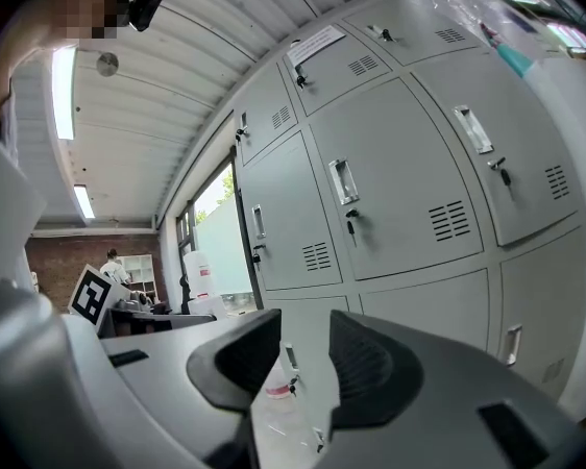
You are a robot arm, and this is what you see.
### How far into the scene is the spot at (194,223), counting from the camera?
1) 908.1 cm 2) 504.1 cm 3) 279.8 cm
3) 279.8 cm

### How far into the scene is the spot at (276,272), counting from the camera?
1) 45.2 cm 2) 22.8 cm 3) 11.5 cm
1) 45.2 cm

### How far into the scene is the spot at (282,199), counting from the camera?
1) 77.4 cm 2) 43.7 cm 3) 137.1 cm
2) 43.7 cm

### How far into the scene is the spot at (374,236), counting from the camera?
1) 29.0 cm 2) 62.3 cm
1) 29.0 cm

### How far into the scene is the locker door @ (404,176), counting from the camera?
1) 12.2 cm 2) 25.3 cm 3) 52.3 cm 4) 5.9 cm
2) 25.3 cm

### How far into the scene is the spot at (380,189), counting from the camera?
1) 28.2 cm 2) 50.4 cm 3) 90.0 cm
1) 28.2 cm

